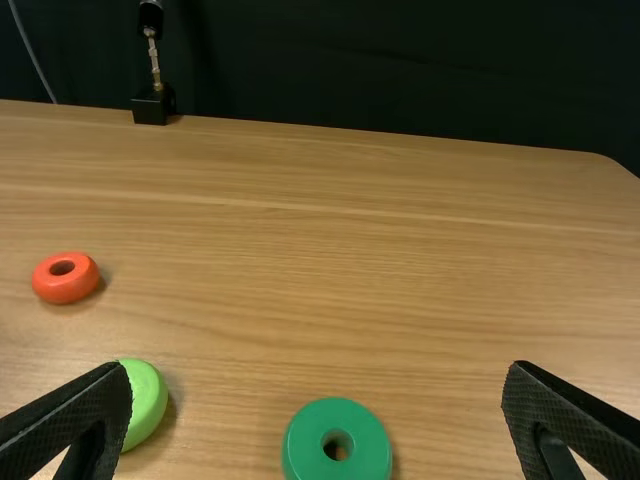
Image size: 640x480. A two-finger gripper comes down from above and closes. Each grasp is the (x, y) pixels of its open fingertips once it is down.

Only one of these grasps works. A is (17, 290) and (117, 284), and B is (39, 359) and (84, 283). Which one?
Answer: A

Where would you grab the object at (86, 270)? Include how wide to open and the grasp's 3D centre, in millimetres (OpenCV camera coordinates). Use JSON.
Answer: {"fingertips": [[19, 302], [114, 268]], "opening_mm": 66, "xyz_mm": [-186, 33, 294]}

